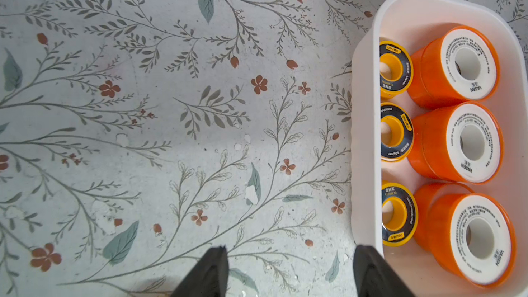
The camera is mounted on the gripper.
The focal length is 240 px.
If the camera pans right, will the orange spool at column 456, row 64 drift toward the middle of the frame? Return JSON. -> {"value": "yes"}
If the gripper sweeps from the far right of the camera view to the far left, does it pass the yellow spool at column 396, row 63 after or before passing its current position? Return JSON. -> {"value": "before"}
